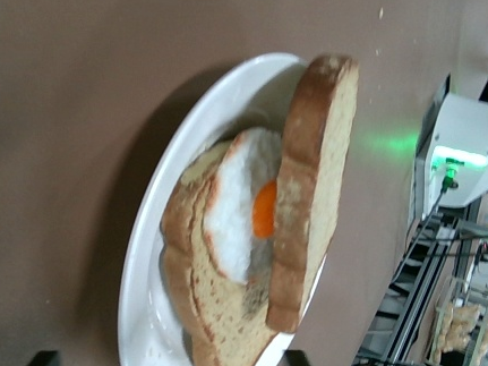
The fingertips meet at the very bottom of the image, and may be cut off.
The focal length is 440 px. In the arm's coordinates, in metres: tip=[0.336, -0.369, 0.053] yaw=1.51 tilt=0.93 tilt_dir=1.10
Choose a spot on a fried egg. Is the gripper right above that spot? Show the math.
Fried egg: pixel (263, 211)
Where the gripper would land: (71, 303)
Offset right in the image ≈ 0.105 m
Offset up in the image ≈ 0.015 m
Image right, in the arm's axes = (cos(yaw), sin(yaw)) = (cos(1.51), sin(1.51)) = (0.061, 0.998)
Image up, in the arm's axes = (-sin(yaw), cos(yaw)) = (-0.998, 0.061)
Move = offset right * image right + offset up * image up = 0.105 * (0.061, 0.998) + 0.015 * (-0.998, 0.061) = (-0.009, 0.106) m
Goal = tip + move = (0.336, -0.369) + (-0.009, 0.106) = (0.327, -0.263) m
Length of the move = sqrt((-0.009)^2 + 0.106^2) = 0.106 m
Lined up (within 0.02 m)? 0.106 >= 0.02, so no
